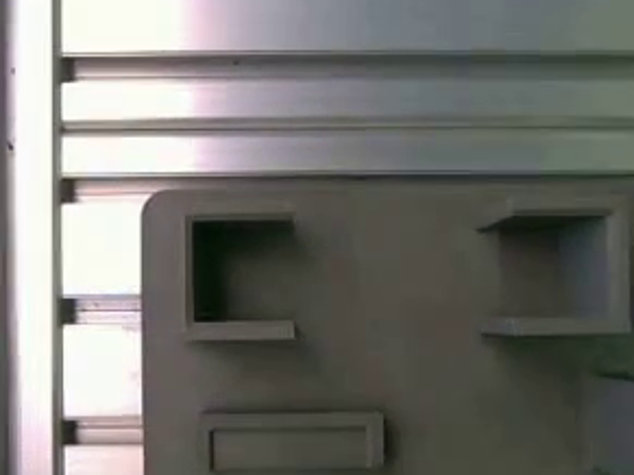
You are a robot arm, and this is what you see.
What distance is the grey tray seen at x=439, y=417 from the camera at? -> That's 27.8 centimetres.
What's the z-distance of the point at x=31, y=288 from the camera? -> The depth is 27.9 centimetres.
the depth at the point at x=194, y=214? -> Roughly 24.0 centimetres from the viewpoint.
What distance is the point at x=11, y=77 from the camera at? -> It's 28.4 centimetres away.
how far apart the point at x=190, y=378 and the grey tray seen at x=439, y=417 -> Roughly 8.1 centimetres.
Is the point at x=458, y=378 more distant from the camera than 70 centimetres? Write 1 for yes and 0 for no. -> 0
